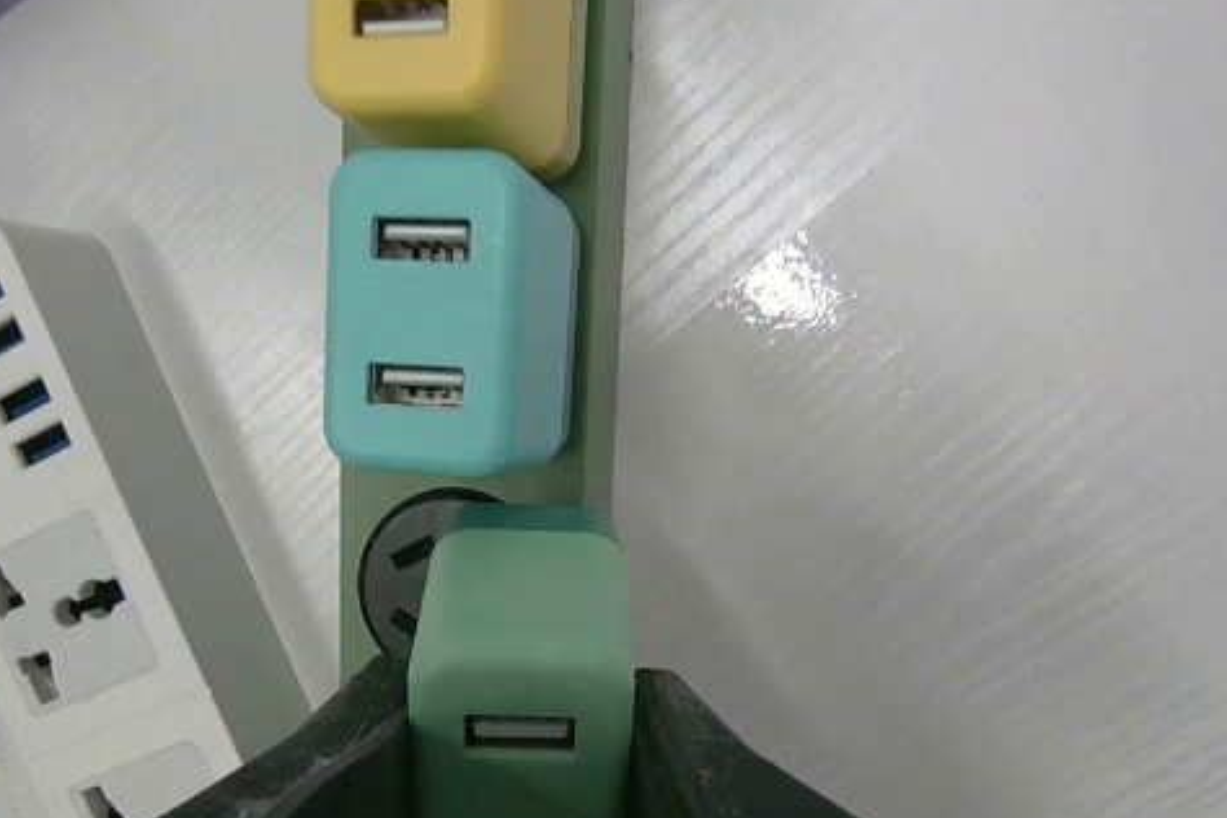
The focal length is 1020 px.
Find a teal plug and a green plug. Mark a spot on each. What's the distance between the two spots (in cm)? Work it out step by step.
Teal plug: at (449, 317), depth ~ 12.3 cm
Green plug: at (516, 687), depth ~ 11.3 cm
Gap in the image plane ~ 4.4 cm
Depth gap = 12.3 - 11.3 = 1.0 cm
Distance = sqrt(gap in the image plane**2 + depth gap**2) = sqrt(4.4**2 + 1.0**2) = 4.5 cm
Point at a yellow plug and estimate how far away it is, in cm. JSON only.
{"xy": [446, 40], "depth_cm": 11.8}
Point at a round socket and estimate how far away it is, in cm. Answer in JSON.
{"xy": [392, 560], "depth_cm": 18.2}
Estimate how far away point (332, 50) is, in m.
0.12
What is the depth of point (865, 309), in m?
0.18
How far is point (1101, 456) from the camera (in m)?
0.18
